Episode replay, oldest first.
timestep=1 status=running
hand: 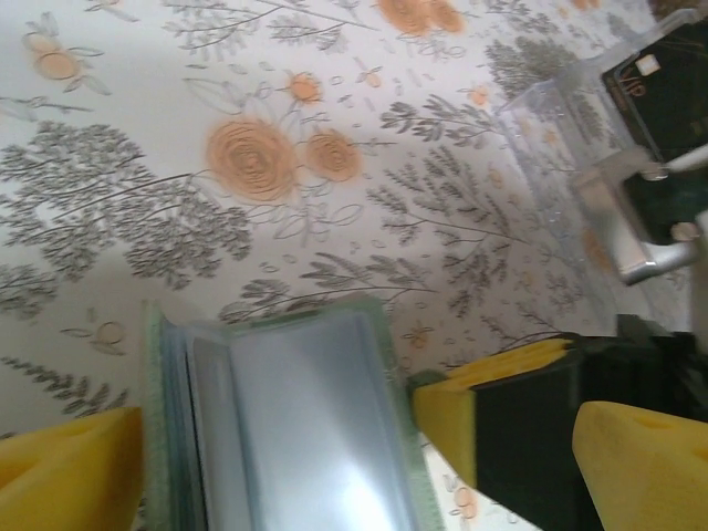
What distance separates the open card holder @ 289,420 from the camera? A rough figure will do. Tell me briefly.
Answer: About 0.15 metres from the camera.
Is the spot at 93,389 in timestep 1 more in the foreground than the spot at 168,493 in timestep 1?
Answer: No
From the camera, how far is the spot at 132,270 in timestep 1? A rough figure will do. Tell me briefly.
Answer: It's about 0.15 metres away.
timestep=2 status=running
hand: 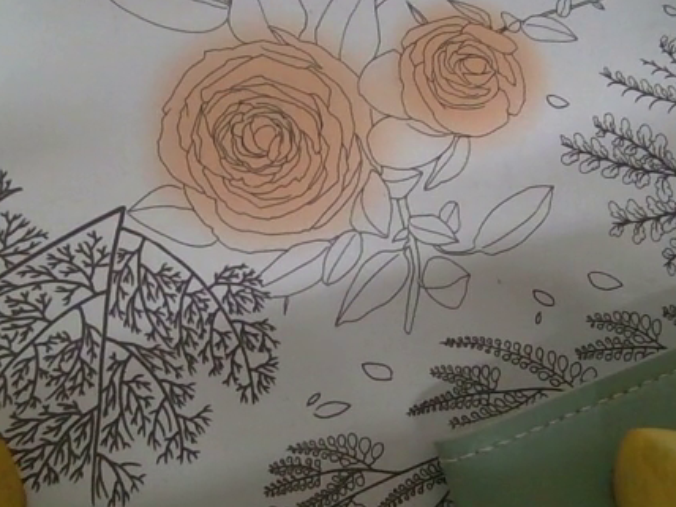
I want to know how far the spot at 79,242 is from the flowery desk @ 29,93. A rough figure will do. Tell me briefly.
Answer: About 0.03 metres, straight-line.
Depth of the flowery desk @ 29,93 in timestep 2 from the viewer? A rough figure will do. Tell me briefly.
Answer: Estimated at 0.10 metres.
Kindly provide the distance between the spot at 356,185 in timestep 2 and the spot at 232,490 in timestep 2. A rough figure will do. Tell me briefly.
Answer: Approximately 0.06 metres.
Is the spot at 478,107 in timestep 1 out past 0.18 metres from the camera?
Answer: Yes
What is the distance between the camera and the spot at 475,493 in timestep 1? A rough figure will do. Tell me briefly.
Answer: Approximately 0.19 metres.
